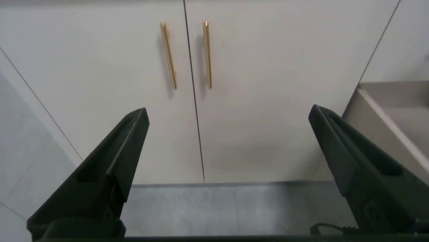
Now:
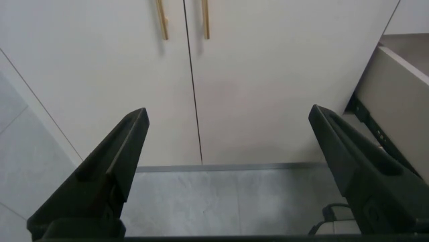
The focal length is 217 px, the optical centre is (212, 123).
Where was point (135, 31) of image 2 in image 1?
[148, 79]
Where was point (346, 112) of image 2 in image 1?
hidden
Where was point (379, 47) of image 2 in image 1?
[358, 89]
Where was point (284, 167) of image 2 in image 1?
[280, 183]
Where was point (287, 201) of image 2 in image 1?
[281, 216]
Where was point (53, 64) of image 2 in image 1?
[76, 103]
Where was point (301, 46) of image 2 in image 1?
[291, 90]
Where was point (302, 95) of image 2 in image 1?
[293, 127]
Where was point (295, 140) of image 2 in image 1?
[289, 163]
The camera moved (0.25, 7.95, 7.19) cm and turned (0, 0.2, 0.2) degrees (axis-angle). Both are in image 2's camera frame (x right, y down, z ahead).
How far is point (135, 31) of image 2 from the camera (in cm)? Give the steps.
In image 1: (148, 79)
Lens distortion: small
Without the rotation = (148, 79) rotated by (0, -0.2, -0.2) degrees = (147, 79)
Disparity in y = 79 - 31 = 48 px
Pixels from centre = 79 - 123 = -44 px
Depth = (focal length × move down - pixels from centre × move ahead) / disparity = (217 × 7.95 - (-44) × 7.19) / 48 = (1725.15 - (-316.36)) / 48 = 2041.51 / 48 = 42.5 cm
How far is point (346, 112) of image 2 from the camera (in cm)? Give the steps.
In image 1: hidden, so can't triangulate
Depth ≈ 57.7 cm
